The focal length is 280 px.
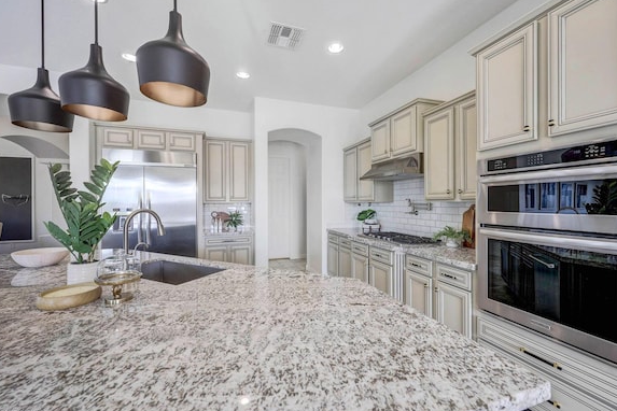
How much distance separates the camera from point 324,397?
1.92 feet

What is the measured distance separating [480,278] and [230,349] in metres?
1.77

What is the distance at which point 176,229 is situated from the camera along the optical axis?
3924 millimetres

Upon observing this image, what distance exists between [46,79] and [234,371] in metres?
2.28

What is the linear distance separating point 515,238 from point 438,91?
2009mm

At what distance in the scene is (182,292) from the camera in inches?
51.6

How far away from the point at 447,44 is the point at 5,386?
3633 mm

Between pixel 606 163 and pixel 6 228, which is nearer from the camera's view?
pixel 606 163

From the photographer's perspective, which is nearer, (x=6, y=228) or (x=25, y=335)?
(x=25, y=335)

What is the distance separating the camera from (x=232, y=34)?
2671 millimetres

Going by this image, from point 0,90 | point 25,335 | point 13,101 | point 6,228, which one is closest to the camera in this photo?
point 25,335

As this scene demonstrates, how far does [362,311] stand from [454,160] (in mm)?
1979

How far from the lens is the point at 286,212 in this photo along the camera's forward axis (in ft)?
21.0

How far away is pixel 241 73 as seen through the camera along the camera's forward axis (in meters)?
3.43

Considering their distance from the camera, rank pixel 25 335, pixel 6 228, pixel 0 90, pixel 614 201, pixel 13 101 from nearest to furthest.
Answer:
pixel 25 335 → pixel 614 201 → pixel 13 101 → pixel 0 90 → pixel 6 228

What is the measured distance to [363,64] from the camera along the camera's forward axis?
3.20 meters

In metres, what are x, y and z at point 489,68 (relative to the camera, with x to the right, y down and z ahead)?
(1.20, -0.91, 1.83)

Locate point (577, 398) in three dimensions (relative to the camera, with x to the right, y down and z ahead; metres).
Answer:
(1.36, 0.98, 1.38)

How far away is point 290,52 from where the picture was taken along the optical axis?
295 cm

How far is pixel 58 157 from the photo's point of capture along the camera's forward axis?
609 centimetres

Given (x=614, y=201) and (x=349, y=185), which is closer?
(x=614, y=201)

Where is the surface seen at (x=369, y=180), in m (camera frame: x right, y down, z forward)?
(0.84, -0.34, 3.80)

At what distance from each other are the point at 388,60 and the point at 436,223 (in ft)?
6.25
